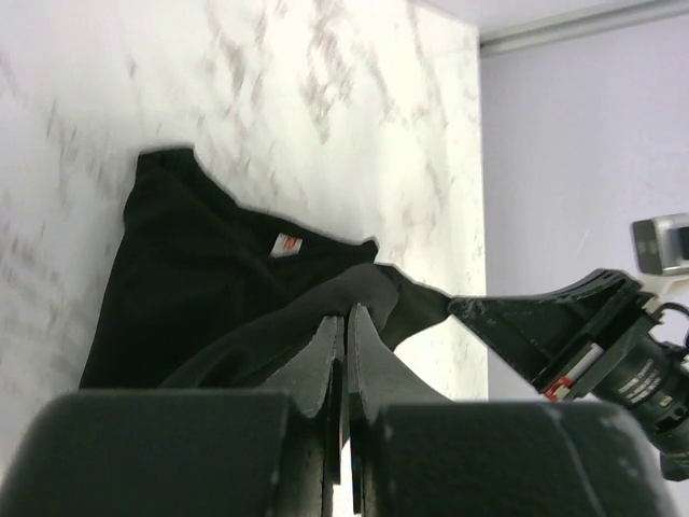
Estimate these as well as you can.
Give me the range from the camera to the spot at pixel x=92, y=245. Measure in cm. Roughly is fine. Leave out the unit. 21
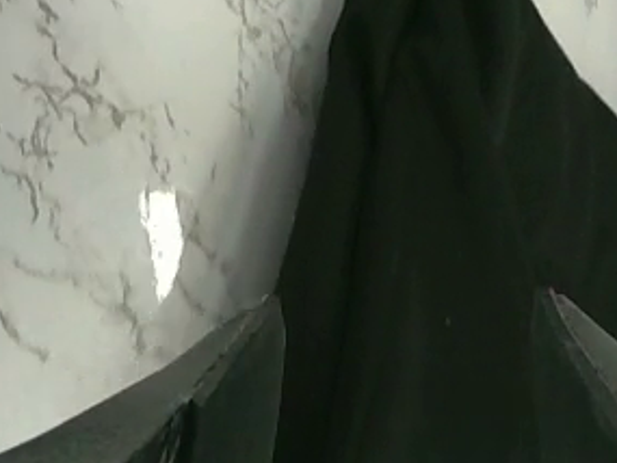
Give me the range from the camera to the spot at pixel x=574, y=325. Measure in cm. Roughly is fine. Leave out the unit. 13
